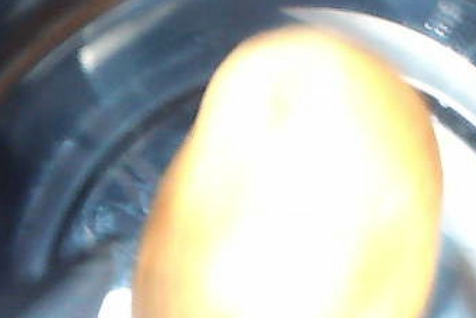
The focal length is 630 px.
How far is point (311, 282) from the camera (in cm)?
11.0
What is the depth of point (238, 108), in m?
0.125
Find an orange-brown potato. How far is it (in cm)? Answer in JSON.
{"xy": [289, 240], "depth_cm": 11.3}
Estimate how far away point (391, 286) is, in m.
0.114
